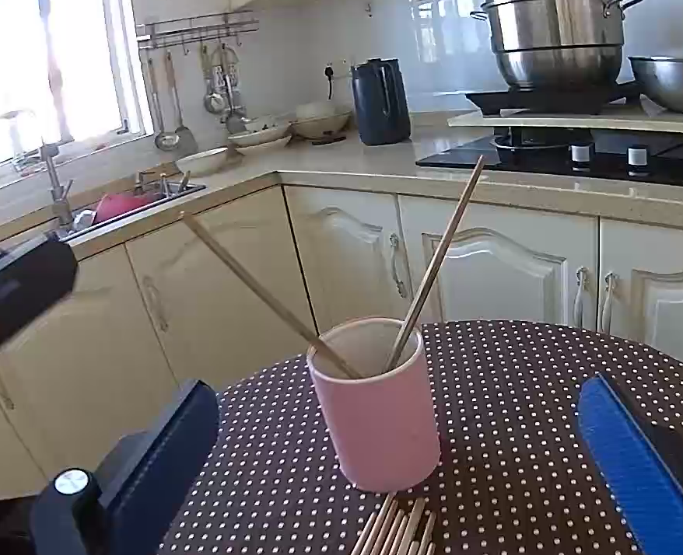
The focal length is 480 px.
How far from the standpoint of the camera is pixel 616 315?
637 millimetres

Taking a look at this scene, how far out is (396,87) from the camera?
3.923 feet

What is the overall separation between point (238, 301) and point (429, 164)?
1.944 feet

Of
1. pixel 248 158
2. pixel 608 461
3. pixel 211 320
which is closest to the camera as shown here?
pixel 608 461

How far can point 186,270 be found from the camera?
108.9 cm

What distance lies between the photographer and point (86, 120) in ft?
4.695

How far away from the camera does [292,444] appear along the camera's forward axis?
40.9 cm

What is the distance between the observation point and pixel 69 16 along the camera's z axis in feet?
4.211

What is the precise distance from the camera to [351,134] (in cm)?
156.3

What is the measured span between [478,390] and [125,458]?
38.3 centimetres

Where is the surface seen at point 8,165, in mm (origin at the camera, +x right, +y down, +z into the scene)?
(-1085, -330, 1246)

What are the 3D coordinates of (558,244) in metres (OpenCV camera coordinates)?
(0.328, -0.048, 0.675)

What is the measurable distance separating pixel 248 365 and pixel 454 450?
0.956 m

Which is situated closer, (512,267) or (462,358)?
(462,358)

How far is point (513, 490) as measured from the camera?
307mm

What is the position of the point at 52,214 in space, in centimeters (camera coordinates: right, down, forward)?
(-91.3, -17.8, 130.3)

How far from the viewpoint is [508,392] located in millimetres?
410

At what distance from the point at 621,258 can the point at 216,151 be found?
47.26 inches

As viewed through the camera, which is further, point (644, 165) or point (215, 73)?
point (215, 73)

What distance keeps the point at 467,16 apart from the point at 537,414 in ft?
4.076

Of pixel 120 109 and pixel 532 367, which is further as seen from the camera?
pixel 120 109

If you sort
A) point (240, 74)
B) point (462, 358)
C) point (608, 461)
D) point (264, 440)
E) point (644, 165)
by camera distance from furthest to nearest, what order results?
1. point (240, 74)
2. point (644, 165)
3. point (462, 358)
4. point (264, 440)
5. point (608, 461)

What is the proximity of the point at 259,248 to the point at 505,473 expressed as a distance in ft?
3.169
